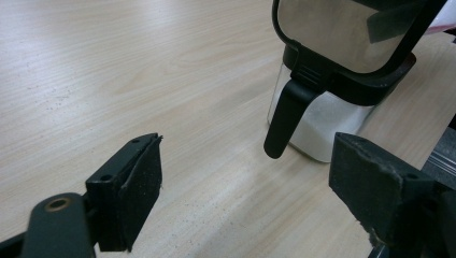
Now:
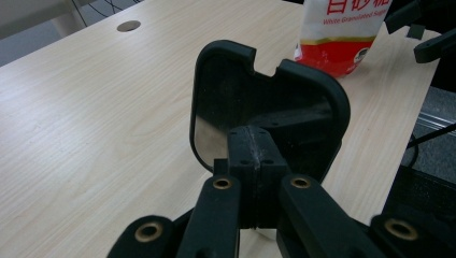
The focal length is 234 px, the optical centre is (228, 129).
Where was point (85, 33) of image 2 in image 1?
out of view
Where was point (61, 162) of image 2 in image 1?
[107, 65]
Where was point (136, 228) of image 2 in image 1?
on the gripper
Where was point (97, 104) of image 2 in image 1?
[146, 31]
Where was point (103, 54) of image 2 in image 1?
out of view
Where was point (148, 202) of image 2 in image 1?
[191, 111]
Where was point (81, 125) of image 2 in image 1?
[129, 42]
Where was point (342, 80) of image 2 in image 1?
hidden
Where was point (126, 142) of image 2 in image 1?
[172, 63]
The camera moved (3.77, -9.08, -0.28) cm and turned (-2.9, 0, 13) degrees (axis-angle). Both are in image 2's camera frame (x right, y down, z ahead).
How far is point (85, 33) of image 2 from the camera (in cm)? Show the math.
Match in image 1: out of view, so can't triangulate
Depth by eye ≈ 47.1 cm
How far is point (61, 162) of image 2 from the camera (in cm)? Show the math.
Match in image 1: (107, 65)
Lens distortion: small
Without the rotation = (107, 65) rotated by (2.9, 0, -13) degrees = (93, 82)
Parallax in y = 82 − 162 = -80 px
Pixels from centre = 82 − 129 = -47 px
Depth = (focal length × move down − pixels from centre × move ahead) / parallax = (234 × (-9.08) − (-47) × (-0.28)) / (-80) = (-2124.72 − 13.16) / (-80) = -2137.88 / (-80) = 26.7 cm
